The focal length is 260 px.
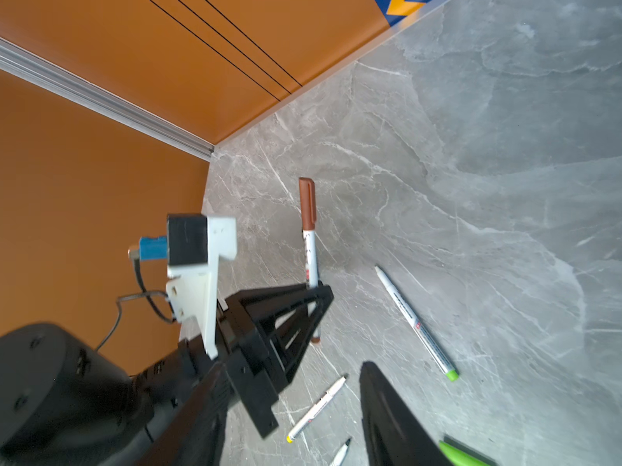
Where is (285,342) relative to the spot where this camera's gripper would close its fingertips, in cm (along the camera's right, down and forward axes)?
(-1.6, 3.7, 12.6)

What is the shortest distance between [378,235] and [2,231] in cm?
72.8

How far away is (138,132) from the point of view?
2.214 ft

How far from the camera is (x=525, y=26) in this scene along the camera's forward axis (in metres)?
0.28

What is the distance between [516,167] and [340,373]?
288 millimetres

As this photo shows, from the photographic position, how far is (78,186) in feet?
1.89

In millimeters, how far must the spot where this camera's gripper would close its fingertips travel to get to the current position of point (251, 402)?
91

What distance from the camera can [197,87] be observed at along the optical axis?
58.4 cm

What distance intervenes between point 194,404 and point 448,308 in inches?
10.59

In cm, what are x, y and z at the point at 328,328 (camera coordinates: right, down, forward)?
(2.2, 12.3, 36.8)

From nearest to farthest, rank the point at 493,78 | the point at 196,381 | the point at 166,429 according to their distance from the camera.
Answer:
the point at 166,429 → the point at 196,381 → the point at 493,78

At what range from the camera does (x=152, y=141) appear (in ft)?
2.29

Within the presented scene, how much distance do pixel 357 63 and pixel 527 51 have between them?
0.767ft

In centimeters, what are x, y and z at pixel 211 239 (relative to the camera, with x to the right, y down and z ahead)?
(-6.8, 0.4, 17.1)

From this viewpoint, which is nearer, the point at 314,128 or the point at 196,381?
the point at 196,381

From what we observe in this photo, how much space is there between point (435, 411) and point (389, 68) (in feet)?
1.34

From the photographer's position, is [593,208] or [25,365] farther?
[593,208]

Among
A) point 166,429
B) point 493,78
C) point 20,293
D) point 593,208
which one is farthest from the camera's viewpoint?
point 20,293

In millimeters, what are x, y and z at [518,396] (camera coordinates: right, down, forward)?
(171, 127, 232)

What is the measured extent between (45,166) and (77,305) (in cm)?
29.9

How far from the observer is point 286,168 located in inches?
19.96

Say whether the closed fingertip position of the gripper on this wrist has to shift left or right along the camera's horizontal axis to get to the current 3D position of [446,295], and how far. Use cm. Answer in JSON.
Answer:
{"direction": "right", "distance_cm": 14.5}

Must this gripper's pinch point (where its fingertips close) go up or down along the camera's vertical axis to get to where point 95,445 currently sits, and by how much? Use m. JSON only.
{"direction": "down", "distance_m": 0.052}

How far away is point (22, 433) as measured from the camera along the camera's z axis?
0.10m

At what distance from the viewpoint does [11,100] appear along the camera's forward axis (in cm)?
50.3

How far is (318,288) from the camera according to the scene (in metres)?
0.23

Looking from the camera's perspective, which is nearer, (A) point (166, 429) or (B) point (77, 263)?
(A) point (166, 429)
